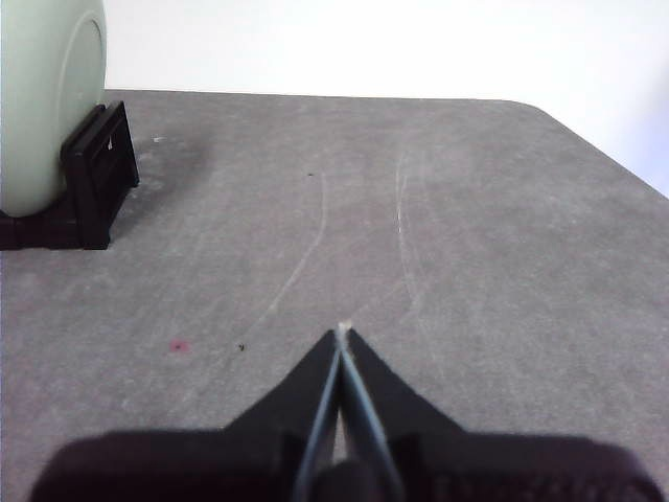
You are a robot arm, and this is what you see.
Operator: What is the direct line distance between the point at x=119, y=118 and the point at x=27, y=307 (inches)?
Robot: 7.2 inches
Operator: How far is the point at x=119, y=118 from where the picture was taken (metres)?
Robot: 0.407 metres
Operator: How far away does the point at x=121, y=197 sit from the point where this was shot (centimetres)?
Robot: 41.4 centimetres
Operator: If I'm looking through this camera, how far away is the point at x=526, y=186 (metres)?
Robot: 0.502 metres
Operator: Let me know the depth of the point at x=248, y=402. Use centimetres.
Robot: 25.4 centimetres
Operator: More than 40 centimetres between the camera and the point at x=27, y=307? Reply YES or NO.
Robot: NO
